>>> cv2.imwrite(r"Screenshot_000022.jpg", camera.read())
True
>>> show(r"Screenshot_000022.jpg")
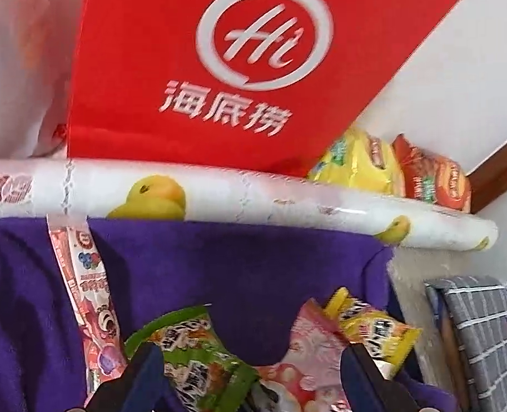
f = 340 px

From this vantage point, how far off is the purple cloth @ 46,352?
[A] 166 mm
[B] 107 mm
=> A
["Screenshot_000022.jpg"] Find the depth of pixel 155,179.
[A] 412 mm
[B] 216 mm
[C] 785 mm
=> B
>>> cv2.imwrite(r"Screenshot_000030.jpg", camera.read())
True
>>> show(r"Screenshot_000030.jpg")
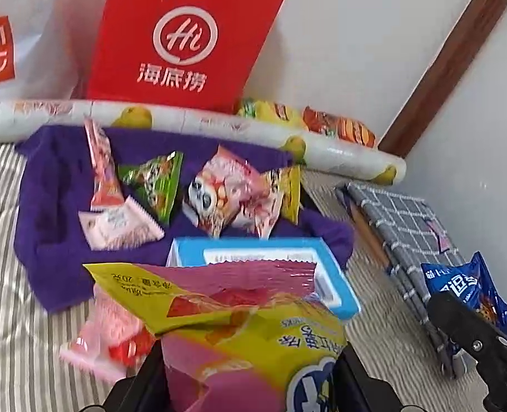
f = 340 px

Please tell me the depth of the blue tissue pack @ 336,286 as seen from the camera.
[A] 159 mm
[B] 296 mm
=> B
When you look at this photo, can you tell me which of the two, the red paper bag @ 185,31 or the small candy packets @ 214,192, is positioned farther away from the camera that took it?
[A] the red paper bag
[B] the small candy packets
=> A
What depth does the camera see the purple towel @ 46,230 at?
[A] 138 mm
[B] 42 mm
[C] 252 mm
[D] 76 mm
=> C
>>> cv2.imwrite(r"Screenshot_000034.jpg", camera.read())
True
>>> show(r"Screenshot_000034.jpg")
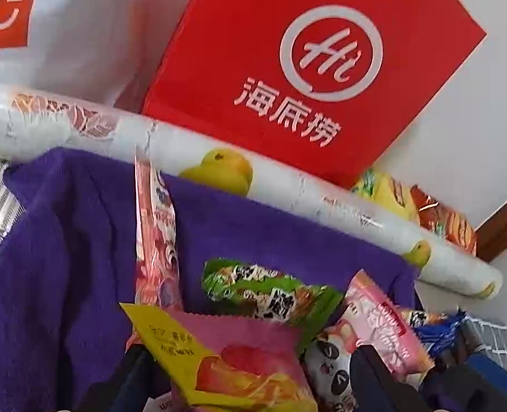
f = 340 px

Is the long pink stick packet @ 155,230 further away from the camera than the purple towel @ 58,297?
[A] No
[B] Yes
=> B
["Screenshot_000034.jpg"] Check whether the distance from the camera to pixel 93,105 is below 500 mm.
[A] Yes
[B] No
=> A
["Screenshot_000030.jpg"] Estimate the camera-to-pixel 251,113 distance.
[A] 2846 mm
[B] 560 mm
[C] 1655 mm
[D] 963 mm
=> B
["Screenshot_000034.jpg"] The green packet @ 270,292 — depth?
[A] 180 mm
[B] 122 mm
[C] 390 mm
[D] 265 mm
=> A
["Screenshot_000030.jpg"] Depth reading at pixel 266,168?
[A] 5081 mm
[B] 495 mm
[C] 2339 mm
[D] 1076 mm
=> B
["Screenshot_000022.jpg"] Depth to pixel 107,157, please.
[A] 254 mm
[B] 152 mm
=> A
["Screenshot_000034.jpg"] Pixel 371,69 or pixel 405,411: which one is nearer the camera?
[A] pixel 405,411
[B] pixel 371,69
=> A
